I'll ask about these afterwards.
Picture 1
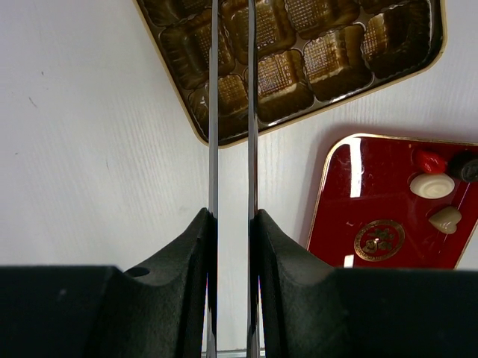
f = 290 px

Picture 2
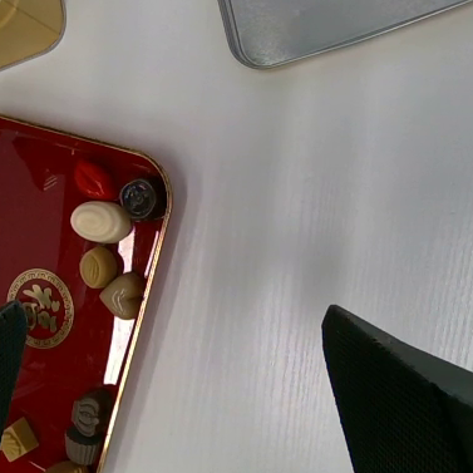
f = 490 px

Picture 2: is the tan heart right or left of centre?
left

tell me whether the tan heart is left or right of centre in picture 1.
right

